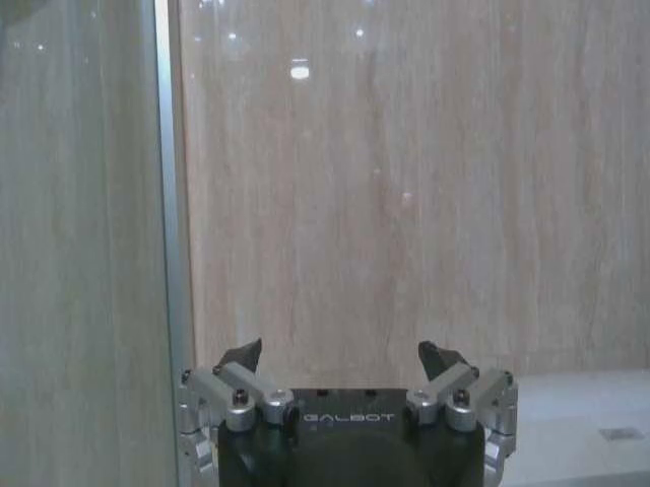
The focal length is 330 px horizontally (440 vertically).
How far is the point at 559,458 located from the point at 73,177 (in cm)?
79.9

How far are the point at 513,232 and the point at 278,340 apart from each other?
1.541 feet

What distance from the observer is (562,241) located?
2.039 feet

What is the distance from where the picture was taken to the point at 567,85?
2.007ft

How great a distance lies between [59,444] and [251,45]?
2.136ft

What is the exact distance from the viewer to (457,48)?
625 millimetres

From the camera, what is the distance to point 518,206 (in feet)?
2.026

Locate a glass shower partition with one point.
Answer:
(82, 255)

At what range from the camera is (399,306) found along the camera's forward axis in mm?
618

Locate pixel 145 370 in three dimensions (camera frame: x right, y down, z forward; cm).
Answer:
(-32.6, 16.1, 58.2)

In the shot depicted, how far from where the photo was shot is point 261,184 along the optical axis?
62.0 cm

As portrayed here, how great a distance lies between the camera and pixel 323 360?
615mm

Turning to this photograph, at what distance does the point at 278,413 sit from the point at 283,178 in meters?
0.523

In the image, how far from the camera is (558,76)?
61.0 centimetres

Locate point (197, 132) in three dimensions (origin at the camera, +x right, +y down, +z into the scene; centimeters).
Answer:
(-25.0, -17.0, 62.3)
